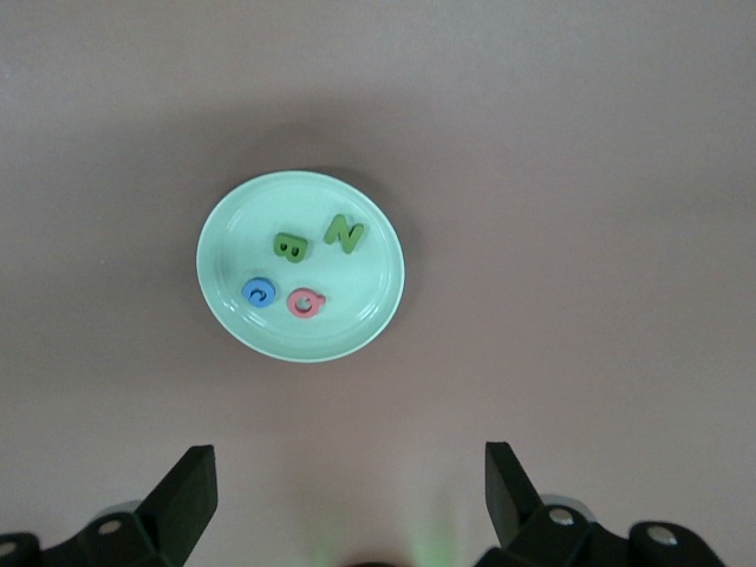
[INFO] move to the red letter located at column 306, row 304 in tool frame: Left: 6 centimeters / up: 0 centimeters / forward: 31 centimeters
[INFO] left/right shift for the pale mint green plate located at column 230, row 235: Left: 13 centimeters
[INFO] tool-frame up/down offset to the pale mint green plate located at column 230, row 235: Up: 8 centimeters
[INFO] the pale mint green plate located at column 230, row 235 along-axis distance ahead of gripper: 29 centimeters
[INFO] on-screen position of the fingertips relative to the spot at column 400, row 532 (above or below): Above
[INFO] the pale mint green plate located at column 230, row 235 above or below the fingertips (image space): Above
